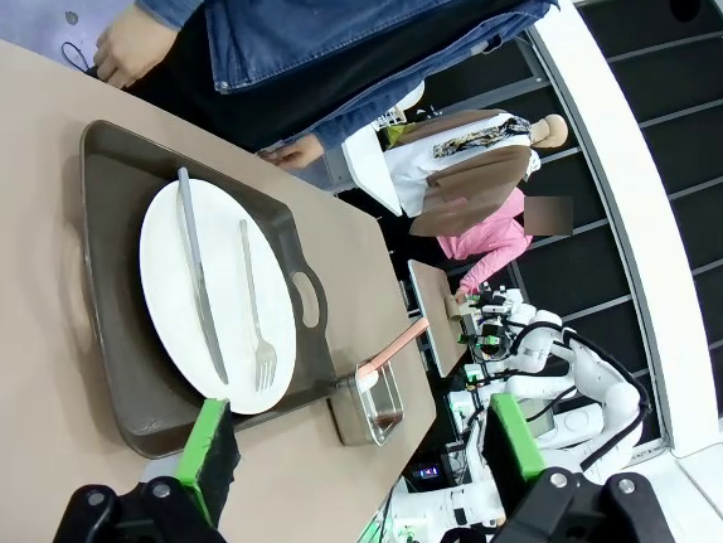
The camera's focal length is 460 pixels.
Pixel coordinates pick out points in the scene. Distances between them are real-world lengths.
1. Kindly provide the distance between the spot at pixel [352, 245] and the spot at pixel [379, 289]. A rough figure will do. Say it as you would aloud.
Fifteen centimetres
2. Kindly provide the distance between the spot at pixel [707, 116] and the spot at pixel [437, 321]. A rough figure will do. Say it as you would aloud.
Three hundred ninety-seven centimetres
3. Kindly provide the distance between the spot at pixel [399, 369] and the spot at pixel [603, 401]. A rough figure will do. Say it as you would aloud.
Fifty-five centimetres
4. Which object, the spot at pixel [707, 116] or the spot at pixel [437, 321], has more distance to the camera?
The spot at pixel [707, 116]
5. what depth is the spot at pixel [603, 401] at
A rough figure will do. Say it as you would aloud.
One hundred three centimetres
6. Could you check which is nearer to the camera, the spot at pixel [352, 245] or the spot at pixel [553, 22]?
The spot at pixel [352, 245]
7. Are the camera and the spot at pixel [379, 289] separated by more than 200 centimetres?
No
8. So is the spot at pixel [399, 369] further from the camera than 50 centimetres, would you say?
Yes
